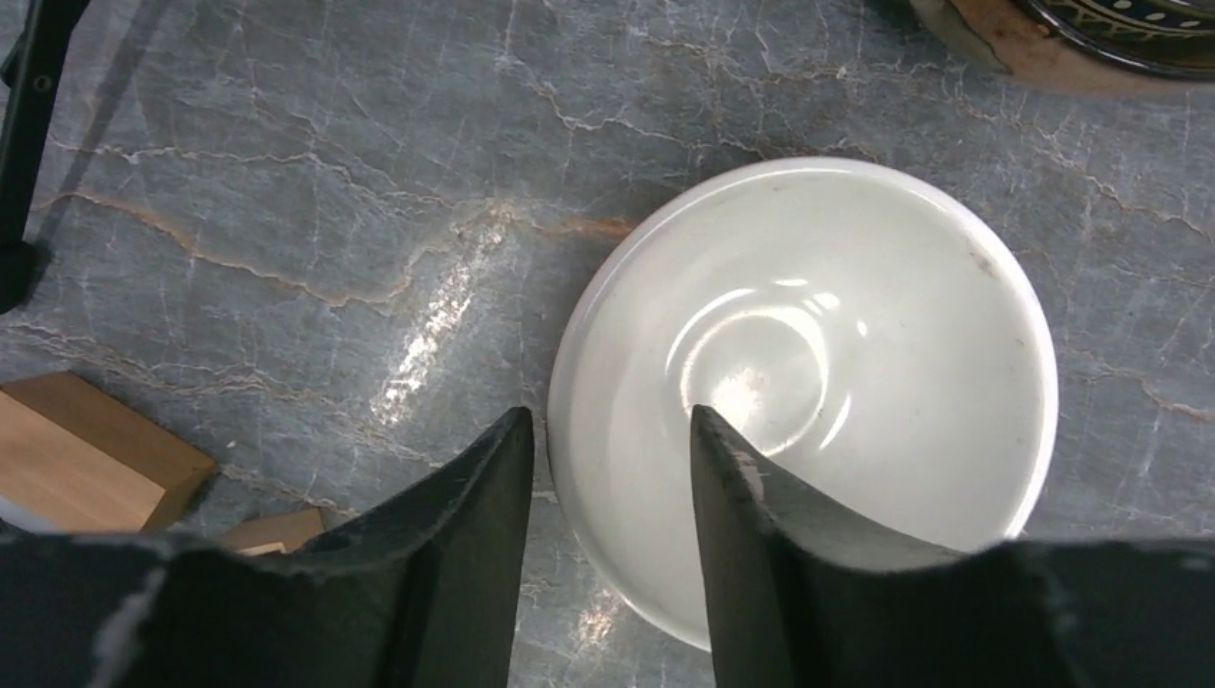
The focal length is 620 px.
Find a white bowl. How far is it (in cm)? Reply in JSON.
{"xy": [811, 301], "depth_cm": 17.0}
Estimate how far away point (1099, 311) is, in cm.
20.0
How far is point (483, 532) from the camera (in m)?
0.094
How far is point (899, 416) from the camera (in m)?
0.168
